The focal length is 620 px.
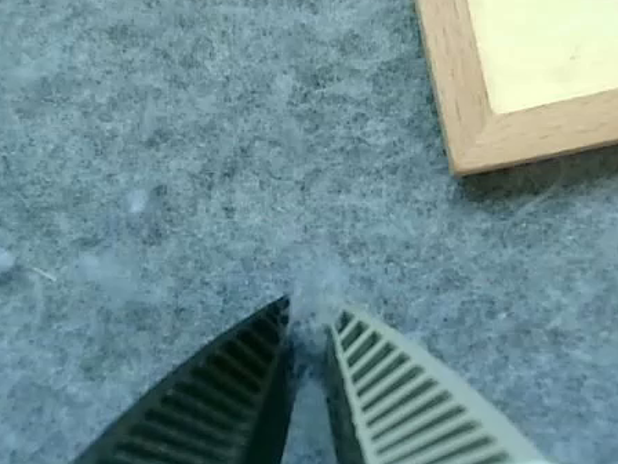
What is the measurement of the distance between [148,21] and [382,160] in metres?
0.06

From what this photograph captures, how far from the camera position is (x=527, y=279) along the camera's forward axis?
0.13 metres

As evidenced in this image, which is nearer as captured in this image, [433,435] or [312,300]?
[433,435]

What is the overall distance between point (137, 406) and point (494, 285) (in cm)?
7.3

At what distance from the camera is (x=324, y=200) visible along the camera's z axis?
134 millimetres

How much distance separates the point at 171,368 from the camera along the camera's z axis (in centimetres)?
13.8

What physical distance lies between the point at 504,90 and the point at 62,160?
0.323ft

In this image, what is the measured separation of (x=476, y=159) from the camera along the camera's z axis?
0.401ft

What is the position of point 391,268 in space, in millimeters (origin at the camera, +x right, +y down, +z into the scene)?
(17, 8, 131)

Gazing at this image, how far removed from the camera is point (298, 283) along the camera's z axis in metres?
0.13

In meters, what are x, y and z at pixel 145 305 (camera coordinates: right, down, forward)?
(-0.036, 0.016, 0.140)

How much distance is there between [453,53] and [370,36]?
1.8 cm

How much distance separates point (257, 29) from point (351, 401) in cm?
8.3

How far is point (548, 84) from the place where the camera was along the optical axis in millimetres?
125

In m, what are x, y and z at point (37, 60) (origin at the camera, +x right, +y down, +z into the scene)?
(-0.062, -0.039, 0.145)

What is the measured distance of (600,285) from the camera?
124 millimetres

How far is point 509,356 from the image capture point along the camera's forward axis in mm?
127

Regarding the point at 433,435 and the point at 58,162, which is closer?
the point at 433,435

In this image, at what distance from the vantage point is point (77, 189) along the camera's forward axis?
0.14 m

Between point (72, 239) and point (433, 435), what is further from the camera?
point (72, 239)

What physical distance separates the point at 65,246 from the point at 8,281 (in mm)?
16
